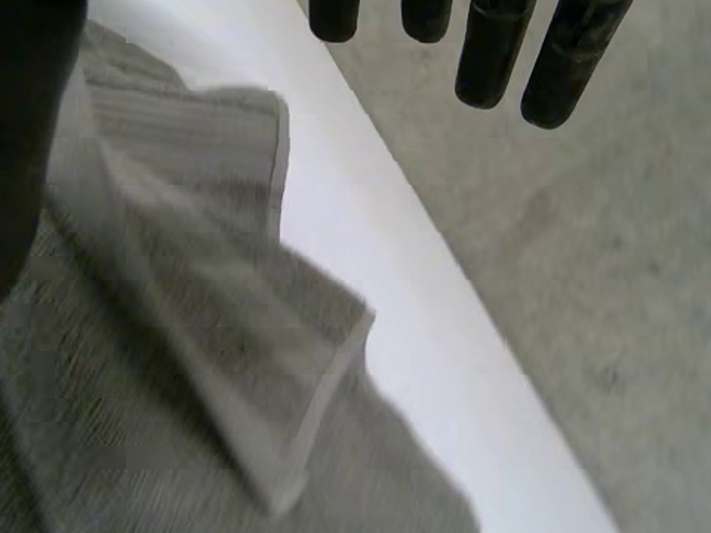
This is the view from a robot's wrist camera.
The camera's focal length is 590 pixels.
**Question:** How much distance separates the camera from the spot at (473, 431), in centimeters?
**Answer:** 46.3 cm.

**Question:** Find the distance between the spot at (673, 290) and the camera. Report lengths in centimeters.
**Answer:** 58.0 cm.

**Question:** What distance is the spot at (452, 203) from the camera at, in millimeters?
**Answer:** 688 mm.

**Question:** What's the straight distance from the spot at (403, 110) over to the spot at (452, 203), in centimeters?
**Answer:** 13.4 cm.

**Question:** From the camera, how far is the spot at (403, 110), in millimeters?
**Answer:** 720 mm.

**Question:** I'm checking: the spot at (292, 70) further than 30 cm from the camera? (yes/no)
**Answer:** Yes.

